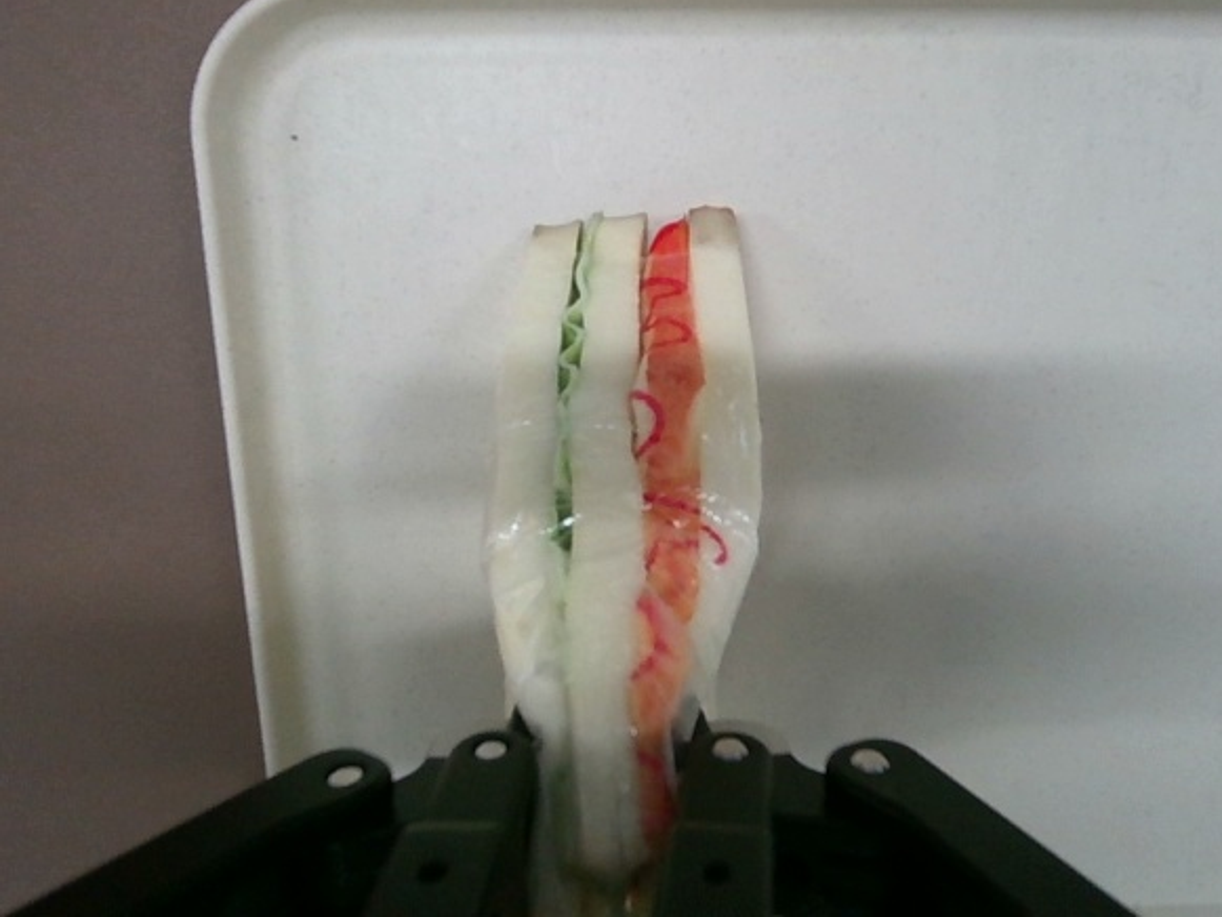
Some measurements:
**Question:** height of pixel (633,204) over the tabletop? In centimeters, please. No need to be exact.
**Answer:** approx. 0 cm

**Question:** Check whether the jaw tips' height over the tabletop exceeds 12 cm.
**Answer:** nope

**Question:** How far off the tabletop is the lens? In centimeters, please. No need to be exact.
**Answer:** approx. 20 cm

